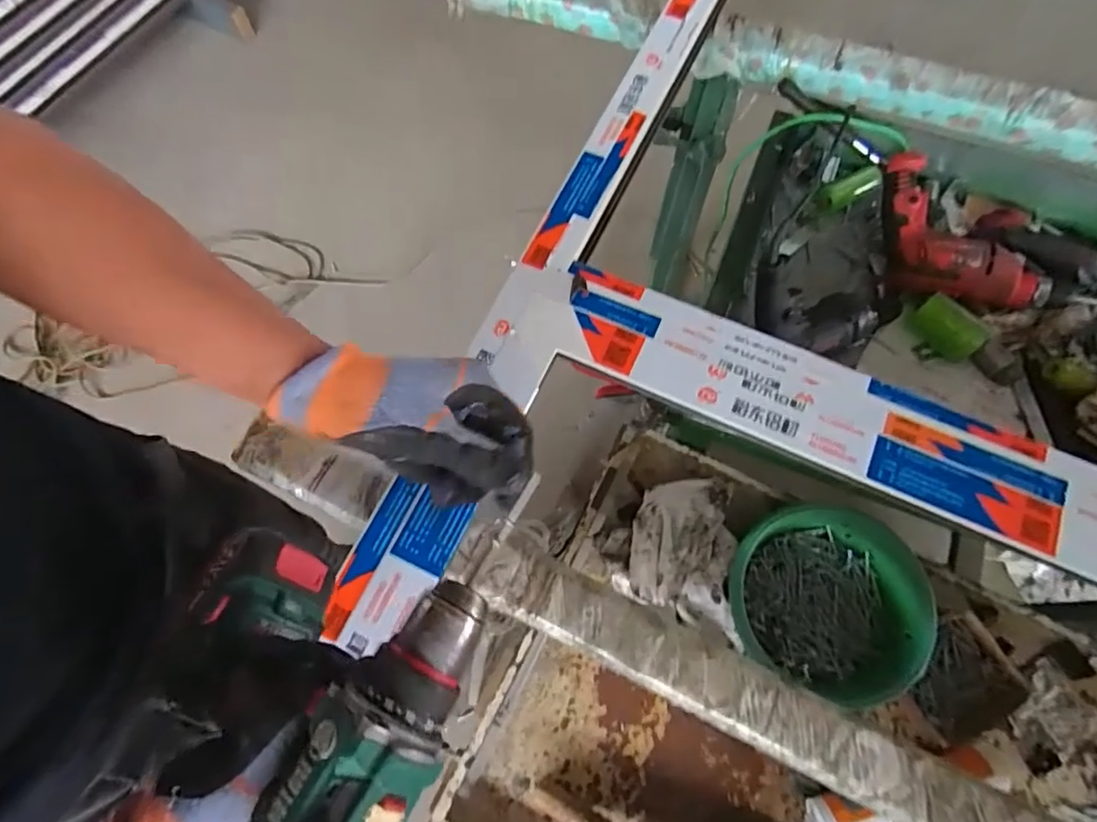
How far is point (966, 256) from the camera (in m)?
0.745
